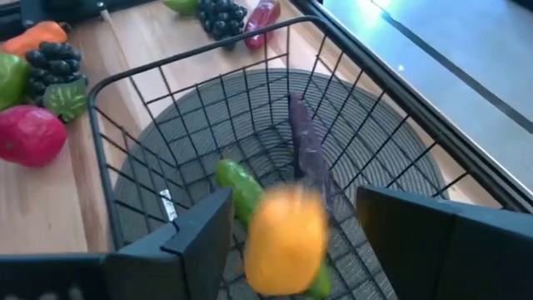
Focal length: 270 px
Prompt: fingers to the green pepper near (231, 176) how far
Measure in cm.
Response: It's 16.3 cm.

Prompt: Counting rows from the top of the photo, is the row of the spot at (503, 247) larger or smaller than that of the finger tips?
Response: The row number is larger for the spot at (503, 247).

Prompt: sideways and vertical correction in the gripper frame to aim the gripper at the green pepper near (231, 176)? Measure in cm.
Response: It's 4.9 cm to the left and 6.1 cm down in the gripper's frame.

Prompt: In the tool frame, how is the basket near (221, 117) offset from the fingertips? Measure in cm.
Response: In the gripper's own frame, the offset from the fingertips to the basket near (221, 117) is 7.7 cm to the left, 2.9 cm down and 25.3 cm forward.

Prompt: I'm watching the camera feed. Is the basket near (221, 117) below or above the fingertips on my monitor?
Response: In the frame, the basket near (221, 117) is above the fingertips.

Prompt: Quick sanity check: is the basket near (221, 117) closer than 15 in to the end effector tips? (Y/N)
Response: Y

